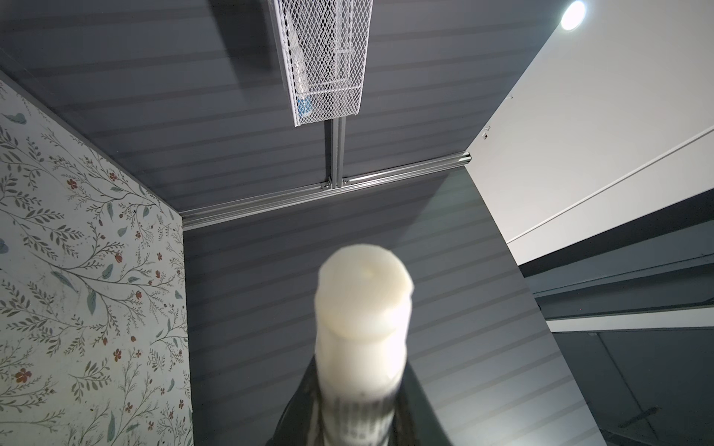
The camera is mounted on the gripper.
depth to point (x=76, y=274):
356 mm
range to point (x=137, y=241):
496 mm
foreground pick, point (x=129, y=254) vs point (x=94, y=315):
point (x=94, y=315)
